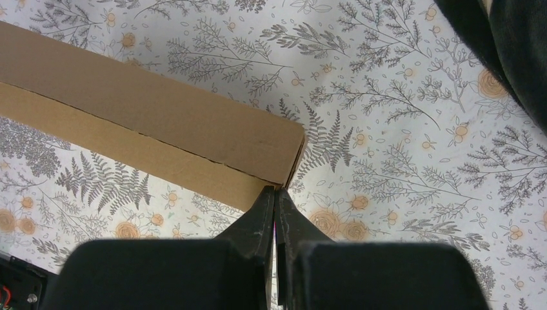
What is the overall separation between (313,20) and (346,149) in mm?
163

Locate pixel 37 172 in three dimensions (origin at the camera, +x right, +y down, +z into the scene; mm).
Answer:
(-366, 21, 424)

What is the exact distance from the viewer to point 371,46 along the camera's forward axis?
0.331 meters

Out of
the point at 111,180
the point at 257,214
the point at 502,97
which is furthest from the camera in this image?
the point at 111,180

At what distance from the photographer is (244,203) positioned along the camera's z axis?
0.574 ft

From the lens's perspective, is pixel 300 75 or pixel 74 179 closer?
pixel 300 75

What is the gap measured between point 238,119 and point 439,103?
0.881ft

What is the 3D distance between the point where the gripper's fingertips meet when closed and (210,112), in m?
0.069

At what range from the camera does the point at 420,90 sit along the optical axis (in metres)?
0.330

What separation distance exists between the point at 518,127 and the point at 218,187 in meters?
0.352

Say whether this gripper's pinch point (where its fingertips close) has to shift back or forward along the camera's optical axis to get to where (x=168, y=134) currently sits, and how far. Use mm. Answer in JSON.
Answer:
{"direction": "forward", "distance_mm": 19}

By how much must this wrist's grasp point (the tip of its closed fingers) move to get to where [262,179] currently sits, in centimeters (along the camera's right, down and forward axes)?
(-0.7, -0.7, 0.8)

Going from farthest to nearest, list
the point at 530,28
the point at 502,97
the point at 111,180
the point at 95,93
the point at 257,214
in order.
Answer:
the point at 111,180
the point at 502,97
the point at 530,28
the point at 95,93
the point at 257,214

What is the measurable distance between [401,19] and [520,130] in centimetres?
18.9

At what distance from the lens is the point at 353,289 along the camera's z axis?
30 mm

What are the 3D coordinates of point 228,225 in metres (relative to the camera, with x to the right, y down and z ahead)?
(-0.067, 0.094, 0.389)

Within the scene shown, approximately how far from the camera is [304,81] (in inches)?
13.69

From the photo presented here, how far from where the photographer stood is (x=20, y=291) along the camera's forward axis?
0.447 meters

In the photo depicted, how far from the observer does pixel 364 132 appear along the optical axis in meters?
0.346

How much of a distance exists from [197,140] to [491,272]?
0.395 m

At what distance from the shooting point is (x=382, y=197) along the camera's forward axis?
1.160ft

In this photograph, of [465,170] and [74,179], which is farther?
[74,179]

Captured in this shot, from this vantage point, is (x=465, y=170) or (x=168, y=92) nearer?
(x=168, y=92)

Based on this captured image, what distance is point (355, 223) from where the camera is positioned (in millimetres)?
363

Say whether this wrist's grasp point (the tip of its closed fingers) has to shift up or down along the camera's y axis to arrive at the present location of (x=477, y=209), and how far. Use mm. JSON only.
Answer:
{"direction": "down", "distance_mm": 45}

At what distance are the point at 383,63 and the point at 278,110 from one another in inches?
5.40

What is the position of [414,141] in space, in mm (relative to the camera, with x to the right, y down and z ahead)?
(168, -21, 339)
